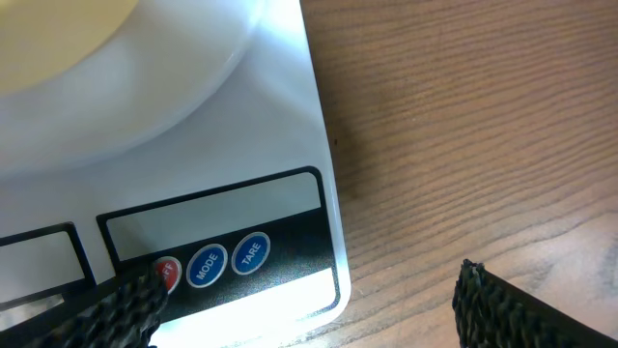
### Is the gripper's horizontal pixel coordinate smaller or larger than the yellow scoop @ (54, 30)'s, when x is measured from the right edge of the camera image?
smaller

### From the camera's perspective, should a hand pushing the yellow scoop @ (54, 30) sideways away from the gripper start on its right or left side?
right

